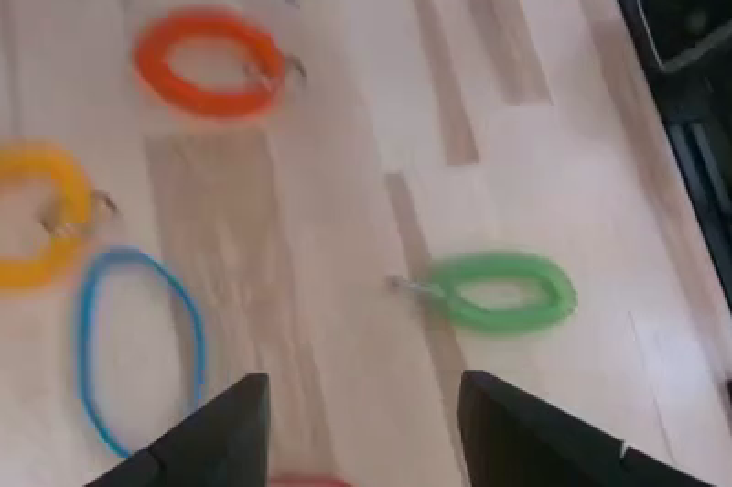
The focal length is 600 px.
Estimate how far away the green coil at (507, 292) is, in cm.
24.2
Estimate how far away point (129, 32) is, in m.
0.229
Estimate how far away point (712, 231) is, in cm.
26.3
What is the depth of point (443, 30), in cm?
26.0
